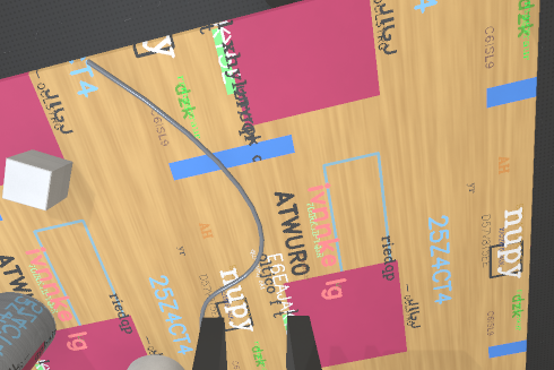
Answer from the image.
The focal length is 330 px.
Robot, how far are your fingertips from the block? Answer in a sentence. The fingertips are 19.6 centimeters from the block.
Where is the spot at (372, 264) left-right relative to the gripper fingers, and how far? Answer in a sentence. I'd say 10.3 centimeters to the right.
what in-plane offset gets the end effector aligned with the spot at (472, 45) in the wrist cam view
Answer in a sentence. Adjust 15.2 centimeters to the right and 10.7 centimeters up.
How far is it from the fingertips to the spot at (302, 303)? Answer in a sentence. I'd put it at 19.2 centimeters.
